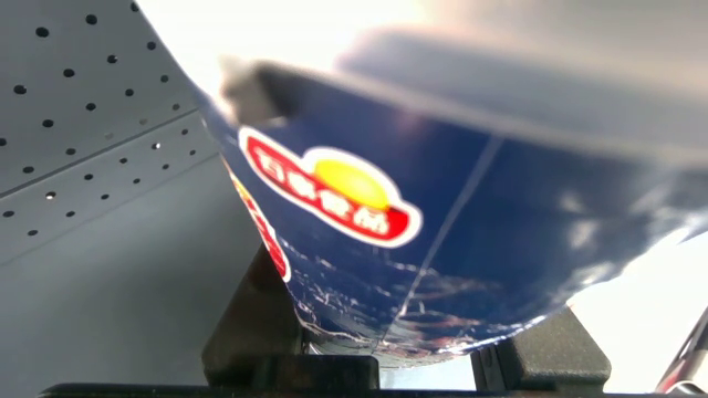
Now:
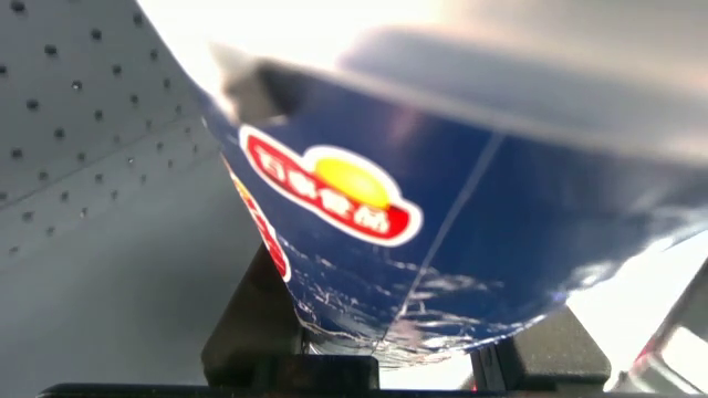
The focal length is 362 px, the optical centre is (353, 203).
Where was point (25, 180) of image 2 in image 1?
[9, 174]
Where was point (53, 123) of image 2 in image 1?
[41, 113]
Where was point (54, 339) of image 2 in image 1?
[27, 351]
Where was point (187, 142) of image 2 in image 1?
[184, 144]
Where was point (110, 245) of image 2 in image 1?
[97, 251]
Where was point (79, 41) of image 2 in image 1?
[72, 26]
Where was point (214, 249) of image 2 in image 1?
[207, 255]
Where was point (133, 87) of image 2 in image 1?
[128, 81]
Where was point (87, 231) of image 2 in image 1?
[74, 235]
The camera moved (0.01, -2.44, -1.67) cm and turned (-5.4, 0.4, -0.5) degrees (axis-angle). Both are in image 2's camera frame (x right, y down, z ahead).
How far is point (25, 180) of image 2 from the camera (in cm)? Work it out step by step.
Match in image 1: (9, 174)
Lens distortion: small
With the camera's turn undone = (9, 174) rotated by (5.4, -0.4, 0.5) degrees = (0, 136)
Disparity in y = 136 − 180 = -44 px
Pixels from centre = 136 − 203 = -67 px
Depth = (focal length × move down − pixels from centre × move ahead) / disparity = (362 × (-2.44) − (-67) × (-1.67)) / (-44) = (-883.28 − 111.89) / (-44) = -995.17 / (-44) = 22.6 cm
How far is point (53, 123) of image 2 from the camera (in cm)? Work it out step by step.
Match in image 1: (41, 113)
Lens distortion: small
With the camera's turn undone = (41, 113) rotated by (5.4, -0.4, 0.5) degrees = (28, 72)
Disparity in y = 72 − 123 = -51 px
Pixels from centre = 72 − 203 = -131 px
Depth = (focal length × move down − pixels from centre × move ahead) / disparity = (362 × (-2.44) − (-131) × (-1.67)) / (-51) = (-883.28 − 218.77) / (-51) = -1102.05 / (-51) = 21.6 cm
